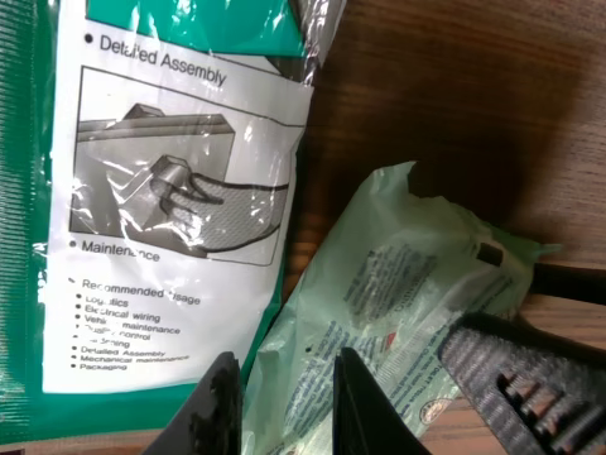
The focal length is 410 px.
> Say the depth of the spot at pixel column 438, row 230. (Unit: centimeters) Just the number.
10.8
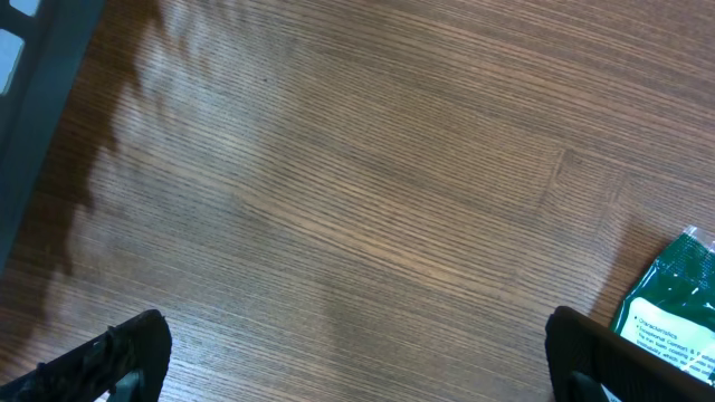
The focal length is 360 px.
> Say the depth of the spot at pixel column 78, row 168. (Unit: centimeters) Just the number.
20.6
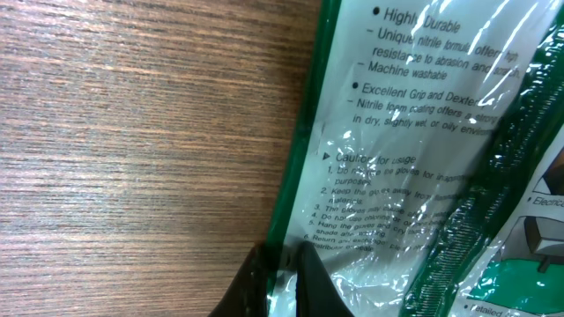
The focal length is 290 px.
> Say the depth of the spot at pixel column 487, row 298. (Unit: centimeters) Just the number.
10.6
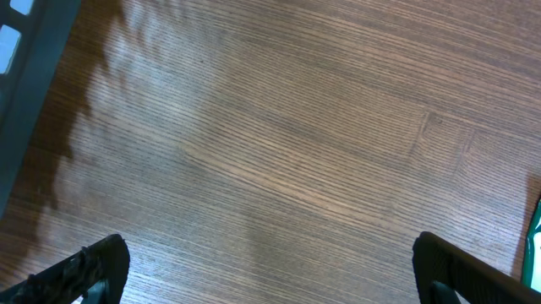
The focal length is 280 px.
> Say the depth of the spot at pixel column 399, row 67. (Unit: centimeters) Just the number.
20.5
